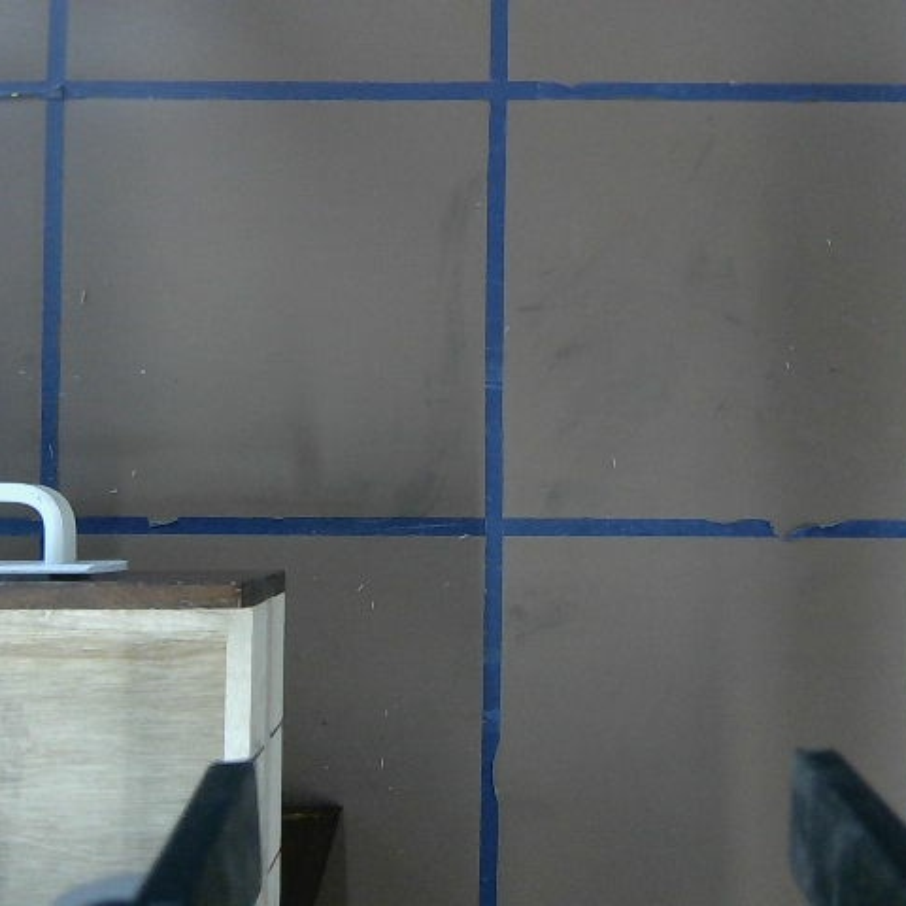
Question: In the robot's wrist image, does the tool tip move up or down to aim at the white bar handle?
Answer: up

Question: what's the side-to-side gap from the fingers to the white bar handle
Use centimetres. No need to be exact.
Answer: left: 16 centimetres

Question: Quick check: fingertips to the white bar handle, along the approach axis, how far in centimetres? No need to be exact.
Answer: 17 centimetres

